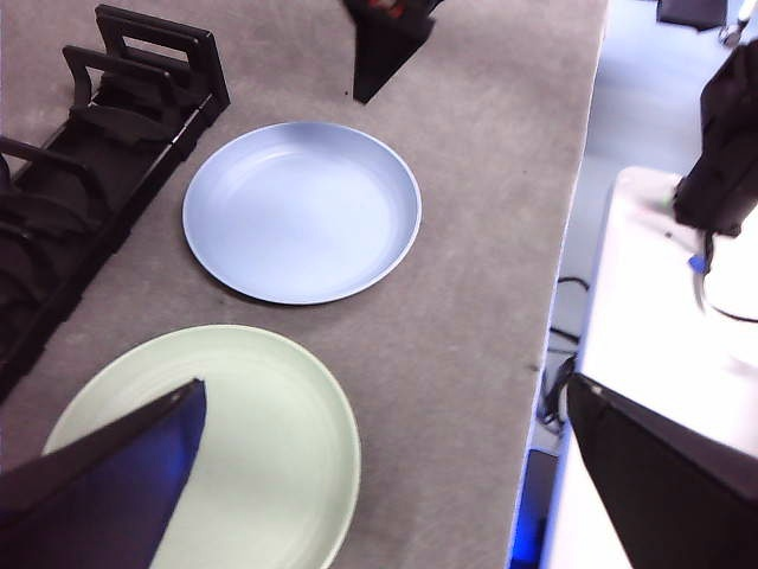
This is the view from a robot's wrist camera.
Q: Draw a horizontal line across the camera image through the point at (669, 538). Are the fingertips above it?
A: Yes.
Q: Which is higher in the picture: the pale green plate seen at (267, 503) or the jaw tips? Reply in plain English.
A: The jaw tips are higher in the picture.
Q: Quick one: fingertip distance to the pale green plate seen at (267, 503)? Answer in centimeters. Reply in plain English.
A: From the fingertips, the distance to the pale green plate comes to 7.7 centimeters.
